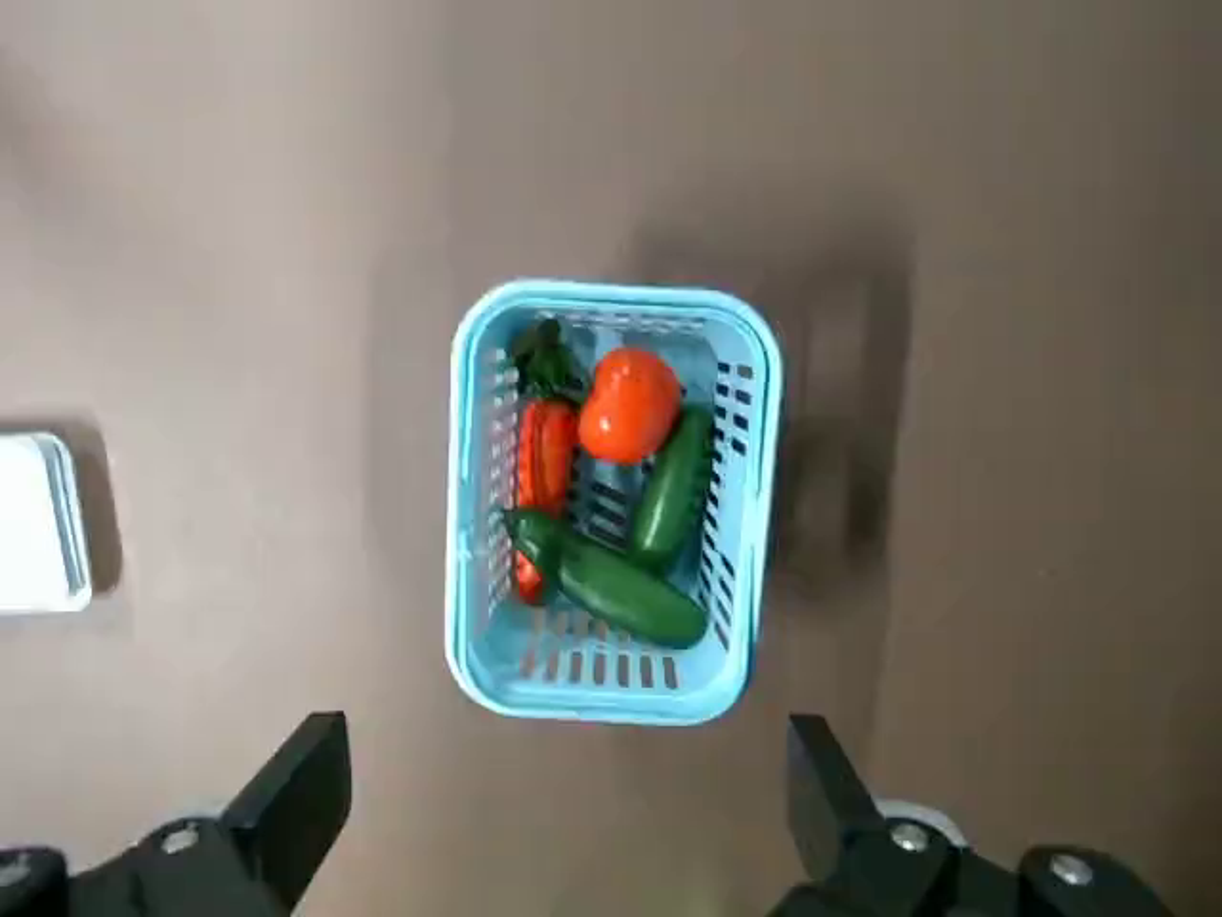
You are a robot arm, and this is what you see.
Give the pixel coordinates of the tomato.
<629, 404>
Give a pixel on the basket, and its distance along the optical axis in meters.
<608, 661>, 0.532 m
